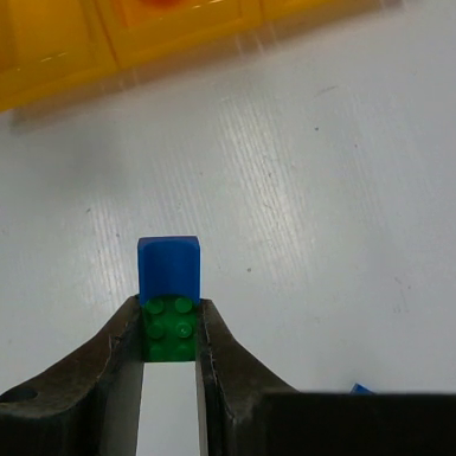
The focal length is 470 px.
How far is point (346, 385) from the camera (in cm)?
33.8
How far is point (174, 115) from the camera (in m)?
0.393
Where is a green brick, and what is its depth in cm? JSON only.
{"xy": [171, 319], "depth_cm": 12.6}
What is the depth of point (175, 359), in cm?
9.4
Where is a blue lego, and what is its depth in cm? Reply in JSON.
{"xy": [168, 259], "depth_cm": 11.9}
